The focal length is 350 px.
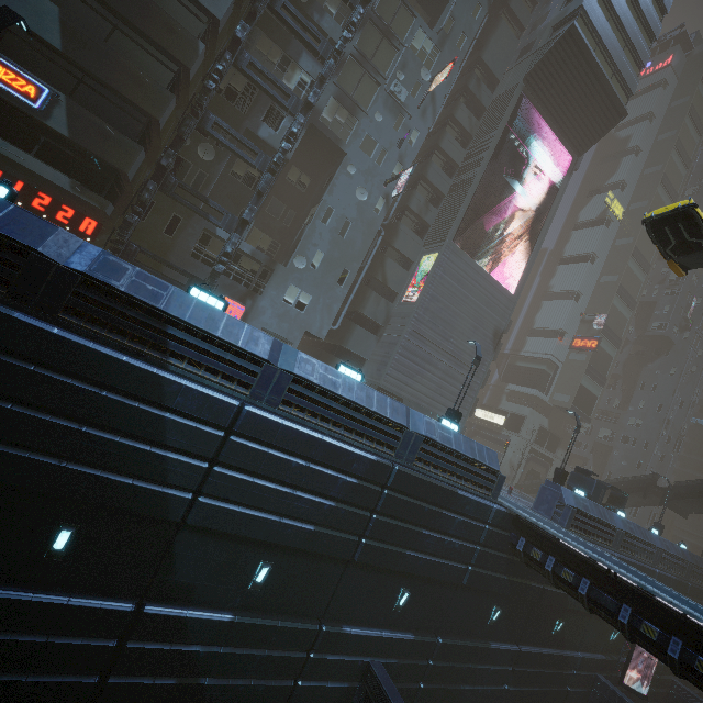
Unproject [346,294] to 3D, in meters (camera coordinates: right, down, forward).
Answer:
(-0.38, -4.38, 27.19)

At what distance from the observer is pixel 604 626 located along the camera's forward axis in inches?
842

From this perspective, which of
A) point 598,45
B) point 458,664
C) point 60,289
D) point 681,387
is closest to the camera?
point 60,289

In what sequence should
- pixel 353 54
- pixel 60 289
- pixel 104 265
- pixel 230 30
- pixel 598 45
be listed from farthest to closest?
pixel 598 45 → pixel 353 54 → pixel 230 30 → pixel 104 265 → pixel 60 289

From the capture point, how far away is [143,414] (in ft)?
29.6

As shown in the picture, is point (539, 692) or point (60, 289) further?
point (539, 692)

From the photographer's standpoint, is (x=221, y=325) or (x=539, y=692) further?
(x=539, y=692)

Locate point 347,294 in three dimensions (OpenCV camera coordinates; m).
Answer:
(-0.30, -4.35, 27.00)

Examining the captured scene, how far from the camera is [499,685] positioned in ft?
56.0

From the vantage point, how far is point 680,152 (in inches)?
2003

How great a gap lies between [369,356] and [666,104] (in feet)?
212

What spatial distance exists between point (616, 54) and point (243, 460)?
41.3 m

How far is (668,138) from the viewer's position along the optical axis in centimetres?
5075

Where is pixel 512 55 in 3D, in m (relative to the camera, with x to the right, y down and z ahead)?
(14.45, -26.58, 31.56)

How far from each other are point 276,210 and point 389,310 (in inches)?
459

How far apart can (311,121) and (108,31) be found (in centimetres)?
1086

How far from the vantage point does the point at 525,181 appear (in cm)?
4172

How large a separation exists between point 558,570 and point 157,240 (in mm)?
24830

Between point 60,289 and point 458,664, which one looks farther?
point 458,664

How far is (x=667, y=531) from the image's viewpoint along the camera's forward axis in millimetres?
65000

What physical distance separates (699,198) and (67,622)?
292ft

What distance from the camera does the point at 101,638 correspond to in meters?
9.20

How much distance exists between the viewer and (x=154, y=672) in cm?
980
